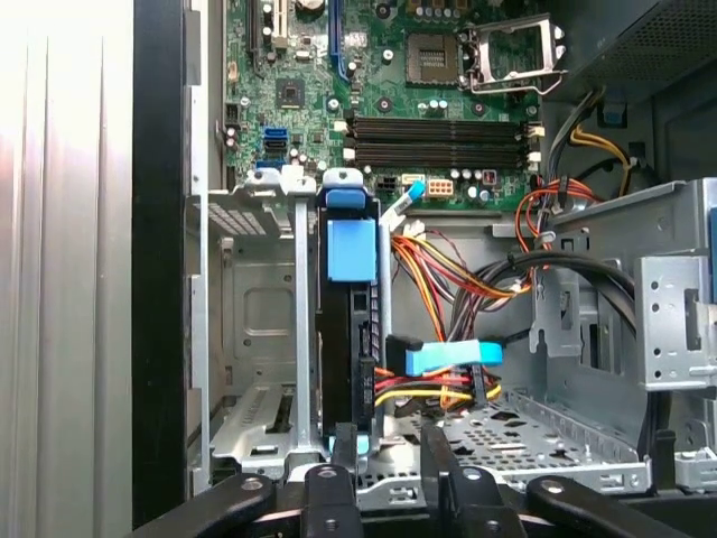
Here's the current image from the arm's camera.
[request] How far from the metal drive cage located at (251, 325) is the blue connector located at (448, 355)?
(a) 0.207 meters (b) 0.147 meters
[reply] (a) 0.207 meters
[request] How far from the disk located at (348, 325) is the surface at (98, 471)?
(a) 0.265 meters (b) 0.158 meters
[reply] (a) 0.265 meters
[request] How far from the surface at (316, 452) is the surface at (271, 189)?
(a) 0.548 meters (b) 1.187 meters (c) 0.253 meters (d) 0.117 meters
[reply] (d) 0.117 meters
